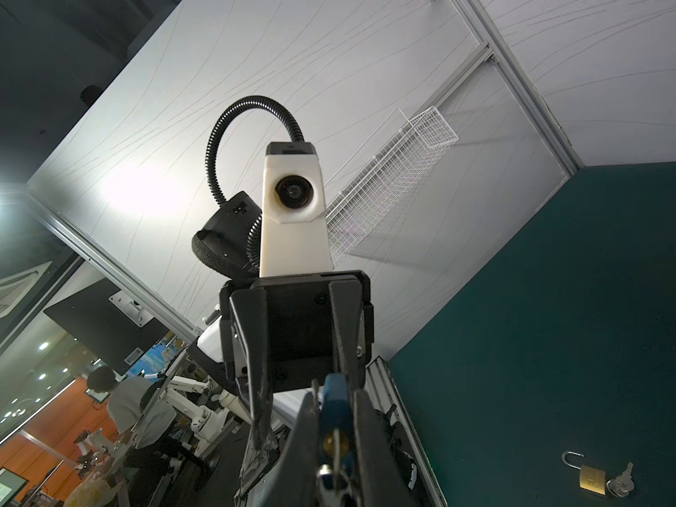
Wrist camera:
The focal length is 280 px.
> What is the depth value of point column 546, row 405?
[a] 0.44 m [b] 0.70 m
[a]
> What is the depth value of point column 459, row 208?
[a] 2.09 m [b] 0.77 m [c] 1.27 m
[b]
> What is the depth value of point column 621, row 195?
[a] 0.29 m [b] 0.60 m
[b]
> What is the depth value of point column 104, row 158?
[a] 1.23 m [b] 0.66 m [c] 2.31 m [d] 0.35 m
[b]
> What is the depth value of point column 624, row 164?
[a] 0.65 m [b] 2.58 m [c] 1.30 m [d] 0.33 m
[a]
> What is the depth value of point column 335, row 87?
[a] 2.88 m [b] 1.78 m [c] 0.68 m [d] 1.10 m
[c]
